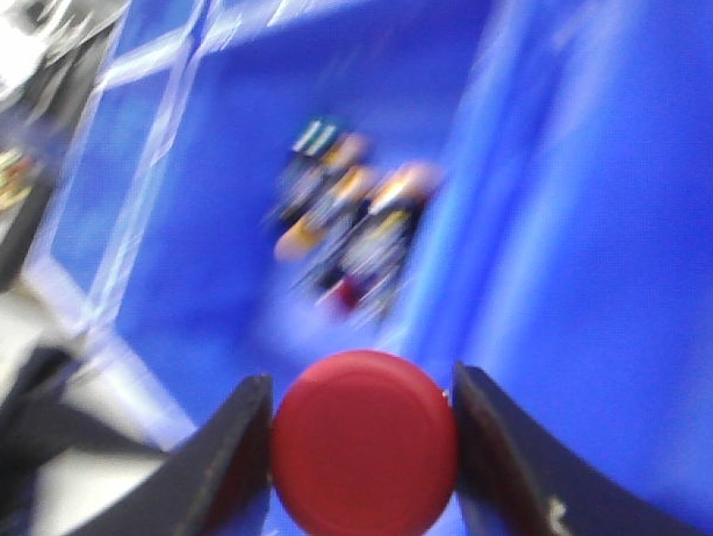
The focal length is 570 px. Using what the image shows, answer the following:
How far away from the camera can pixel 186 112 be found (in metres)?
0.590

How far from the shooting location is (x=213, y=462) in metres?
0.082

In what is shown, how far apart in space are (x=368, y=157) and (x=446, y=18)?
173 millimetres

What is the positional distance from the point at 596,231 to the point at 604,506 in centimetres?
17.5

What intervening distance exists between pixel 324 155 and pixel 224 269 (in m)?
0.171

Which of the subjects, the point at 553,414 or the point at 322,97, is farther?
the point at 322,97

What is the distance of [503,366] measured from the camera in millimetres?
210

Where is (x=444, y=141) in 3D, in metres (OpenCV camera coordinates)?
(0.073, -0.105, 0.470)

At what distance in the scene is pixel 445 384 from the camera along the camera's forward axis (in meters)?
0.248

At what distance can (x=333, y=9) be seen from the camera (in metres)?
0.388

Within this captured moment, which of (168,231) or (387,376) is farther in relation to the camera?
(168,231)

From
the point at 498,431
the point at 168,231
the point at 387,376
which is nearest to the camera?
the point at 498,431

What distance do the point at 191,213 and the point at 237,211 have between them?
0.165ft

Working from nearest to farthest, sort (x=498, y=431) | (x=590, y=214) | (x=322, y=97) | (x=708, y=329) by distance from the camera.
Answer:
(x=498, y=431)
(x=590, y=214)
(x=708, y=329)
(x=322, y=97)

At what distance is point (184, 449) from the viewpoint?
0.086 metres

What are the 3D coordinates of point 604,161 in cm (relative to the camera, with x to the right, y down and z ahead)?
(9.6, -4.1, 22.0)

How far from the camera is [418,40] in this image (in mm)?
414

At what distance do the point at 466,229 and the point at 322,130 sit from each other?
0.373m

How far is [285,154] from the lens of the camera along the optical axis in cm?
64.4

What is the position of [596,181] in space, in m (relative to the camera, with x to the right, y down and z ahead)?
(0.093, -0.033, 0.220)

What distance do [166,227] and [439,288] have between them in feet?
1.415

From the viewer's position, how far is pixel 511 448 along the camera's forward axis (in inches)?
3.26

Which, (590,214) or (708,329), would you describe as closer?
(590,214)
